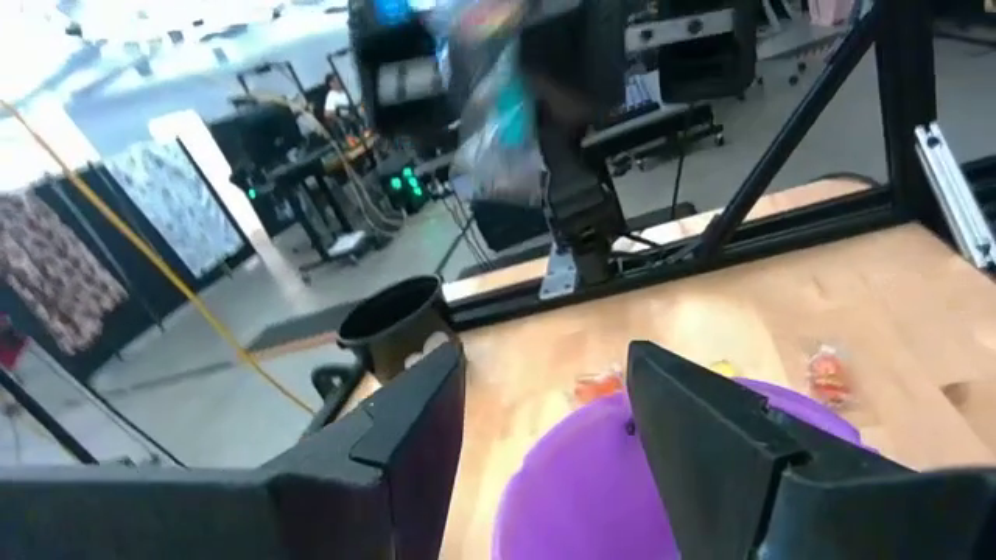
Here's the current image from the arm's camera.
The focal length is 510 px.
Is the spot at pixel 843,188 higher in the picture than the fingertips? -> Yes.
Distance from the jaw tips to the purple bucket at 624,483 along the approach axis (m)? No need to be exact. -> Close to 0.16 m.
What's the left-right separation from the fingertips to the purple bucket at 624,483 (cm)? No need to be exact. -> 7 cm right.
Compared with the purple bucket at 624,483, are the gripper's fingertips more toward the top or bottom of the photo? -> The gripper's fingertips are nearer the top of the photo than the purple bucket at 624,483.
